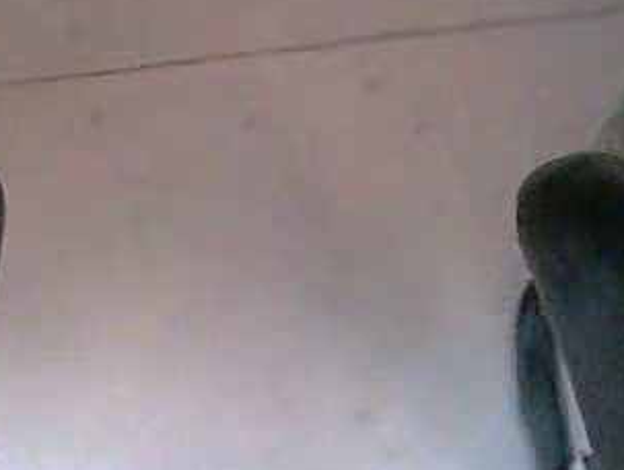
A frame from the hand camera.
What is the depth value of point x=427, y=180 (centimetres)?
57.6 centimetres
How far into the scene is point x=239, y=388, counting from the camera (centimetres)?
59.9 centimetres
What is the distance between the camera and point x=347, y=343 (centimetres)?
59.2 centimetres
